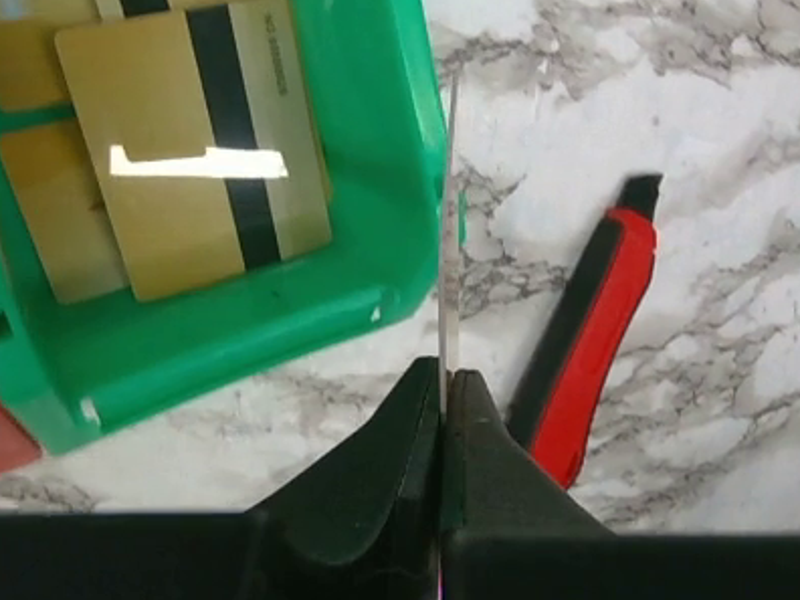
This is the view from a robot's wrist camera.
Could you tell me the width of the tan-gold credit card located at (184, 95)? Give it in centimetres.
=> 6.6
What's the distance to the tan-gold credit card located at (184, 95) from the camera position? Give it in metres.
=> 0.234
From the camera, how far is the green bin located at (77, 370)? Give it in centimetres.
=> 22.1
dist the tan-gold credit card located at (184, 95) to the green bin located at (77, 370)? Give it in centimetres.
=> 8.5
